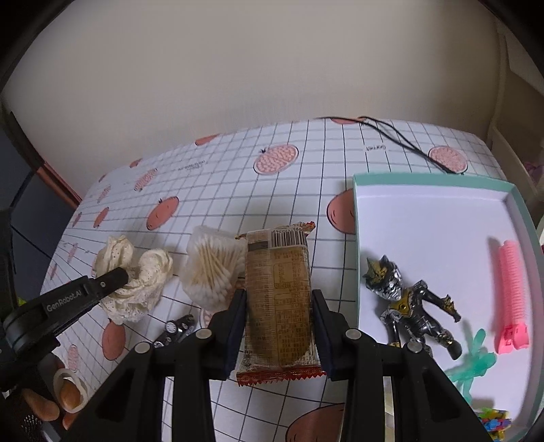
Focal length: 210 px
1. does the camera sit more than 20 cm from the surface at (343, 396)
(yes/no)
No.
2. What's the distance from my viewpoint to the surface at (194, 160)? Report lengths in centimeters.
It's 36.0 cm away.
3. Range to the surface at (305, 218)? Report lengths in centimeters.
Estimated at 21.8 cm.
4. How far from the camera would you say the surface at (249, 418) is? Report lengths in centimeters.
About 12.7 cm from the camera.
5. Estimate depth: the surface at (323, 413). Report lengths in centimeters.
Maybe 11.8 cm.
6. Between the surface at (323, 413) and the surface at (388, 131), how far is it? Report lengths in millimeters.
363 mm or so.
